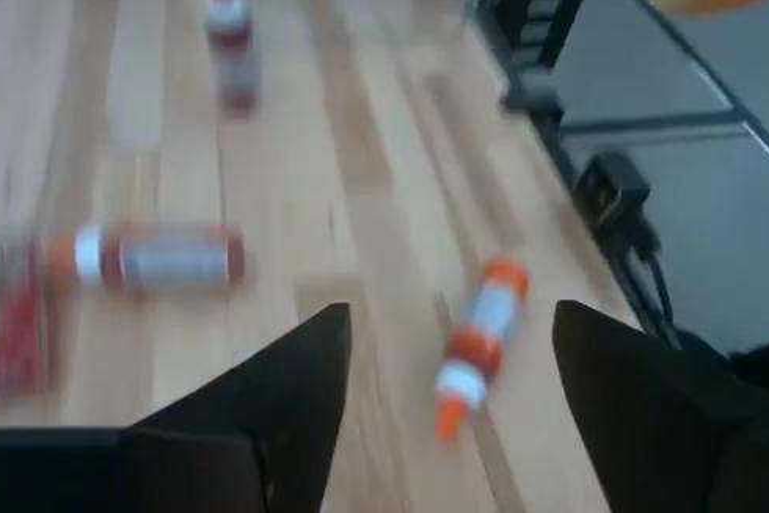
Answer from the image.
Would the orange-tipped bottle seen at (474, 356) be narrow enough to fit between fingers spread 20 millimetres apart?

Nope.

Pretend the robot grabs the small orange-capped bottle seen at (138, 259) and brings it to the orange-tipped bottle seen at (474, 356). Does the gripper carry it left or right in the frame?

right

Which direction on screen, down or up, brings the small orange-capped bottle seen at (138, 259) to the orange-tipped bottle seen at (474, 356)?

down

